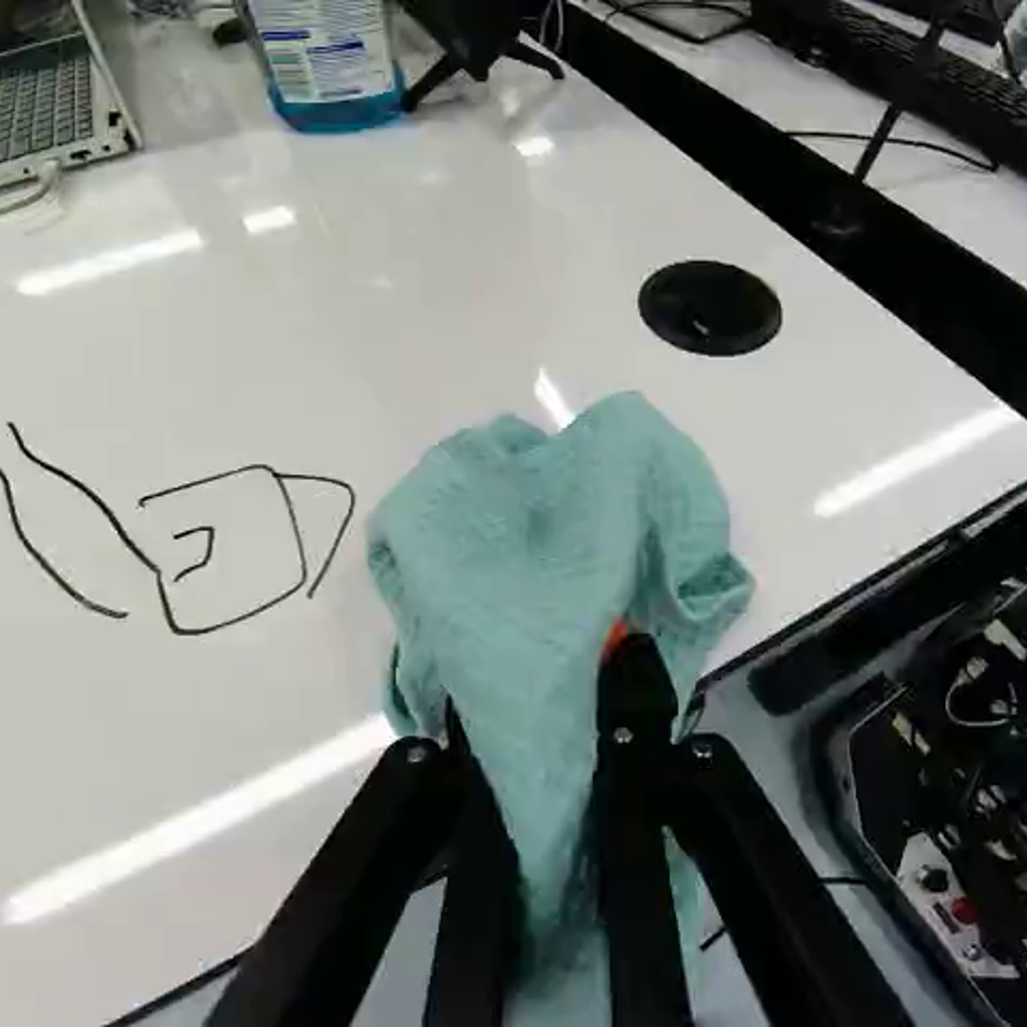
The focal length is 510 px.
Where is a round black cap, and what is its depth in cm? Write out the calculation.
Location: (709, 309)
Edge pixels: (638, 309), (782, 309)
Apparent span = 782 − 638 = 144 px
Actual span ≈ 9.0 cm
Depth = focal length × actual span ÷ apparent span = 510 × 9.0 ÷ 144 = 31.9 cm
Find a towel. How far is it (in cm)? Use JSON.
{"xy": [553, 535], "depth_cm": 15.0}
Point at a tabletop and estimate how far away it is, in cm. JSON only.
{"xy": [135, 749], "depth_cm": 19.3}
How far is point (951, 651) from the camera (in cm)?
83.3
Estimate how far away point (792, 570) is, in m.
0.233
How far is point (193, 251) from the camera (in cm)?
34.5
